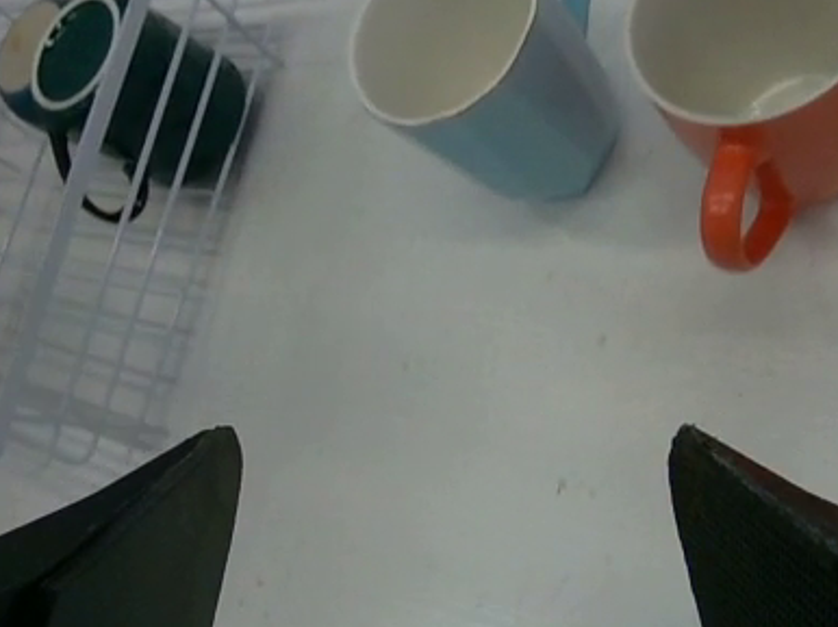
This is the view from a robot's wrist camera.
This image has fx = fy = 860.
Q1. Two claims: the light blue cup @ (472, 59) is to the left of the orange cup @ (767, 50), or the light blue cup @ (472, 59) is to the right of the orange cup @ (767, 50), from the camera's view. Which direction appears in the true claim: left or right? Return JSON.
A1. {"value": "left"}

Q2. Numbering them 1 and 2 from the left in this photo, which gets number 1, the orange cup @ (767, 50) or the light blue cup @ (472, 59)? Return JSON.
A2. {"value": "the light blue cup"}

